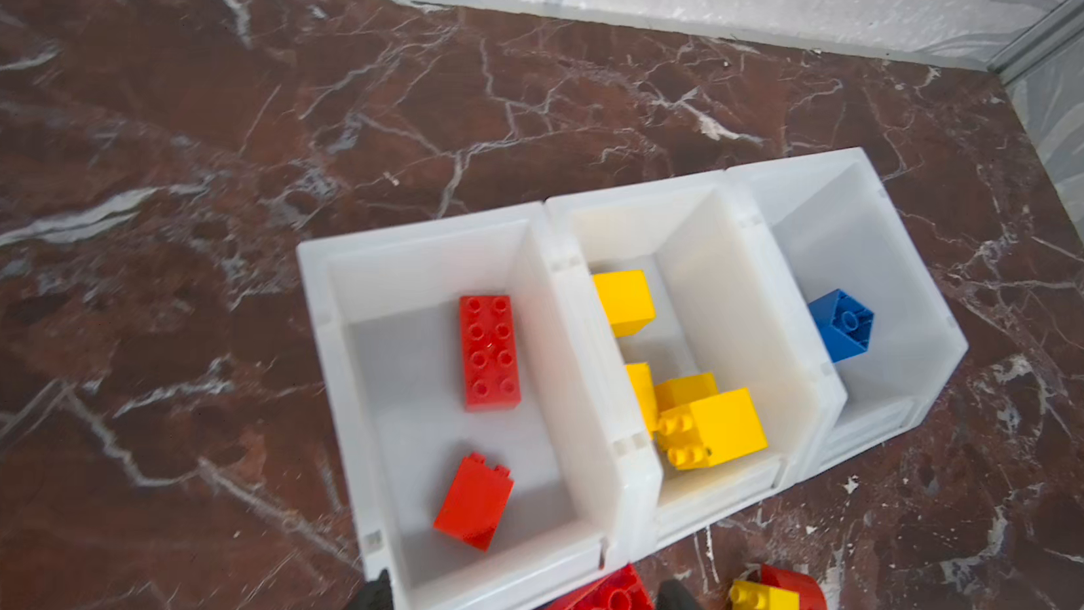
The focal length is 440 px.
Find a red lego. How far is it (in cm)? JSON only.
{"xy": [488, 343], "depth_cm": 26.4}
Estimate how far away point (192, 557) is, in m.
0.22
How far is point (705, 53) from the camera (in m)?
0.42
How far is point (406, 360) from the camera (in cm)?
26.9
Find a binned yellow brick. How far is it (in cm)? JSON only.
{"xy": [711, 432], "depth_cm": 23.0}
